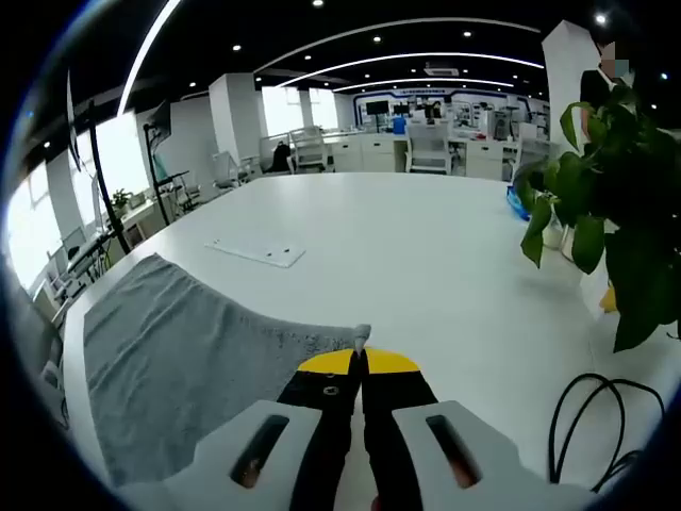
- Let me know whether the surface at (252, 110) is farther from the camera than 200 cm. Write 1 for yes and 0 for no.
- 1
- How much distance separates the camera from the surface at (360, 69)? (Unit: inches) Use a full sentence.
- The surface at (360, 69) is at a depth of 188.0 in.
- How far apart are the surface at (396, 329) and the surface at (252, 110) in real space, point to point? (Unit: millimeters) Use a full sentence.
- The Euclidean distance from the surface at (396, 329) to the surface at (252, 110) measures 5007 mm.
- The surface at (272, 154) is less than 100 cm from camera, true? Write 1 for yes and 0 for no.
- 0
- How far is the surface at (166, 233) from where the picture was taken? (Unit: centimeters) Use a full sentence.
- From where the picture was taken, the surface at (166, 233) is about 61.8 cm away.
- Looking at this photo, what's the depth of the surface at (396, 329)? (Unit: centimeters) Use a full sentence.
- From the lens, the surface at (396, 329) is about 23.2 cm away.
